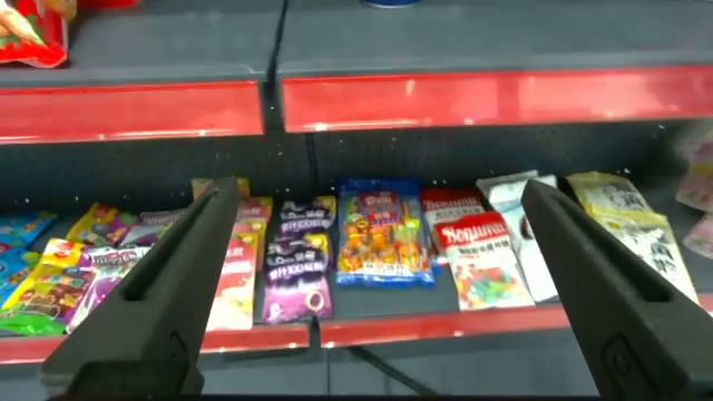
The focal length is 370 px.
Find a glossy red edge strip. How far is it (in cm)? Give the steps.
Position in the image: (498, 98)
Edges: (497, 71), (499, 124)
Apparent size = sqrt((499 - 497)^2 + (124 - 71)^2) = 53 px
Physical size: about 4.0 cm
Distance = focal length * physical size / apparent size = 370 * 4.0 / 53 = 27.9 cm
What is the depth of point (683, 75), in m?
0.29
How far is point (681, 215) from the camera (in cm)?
73.8
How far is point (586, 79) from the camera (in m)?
0.29
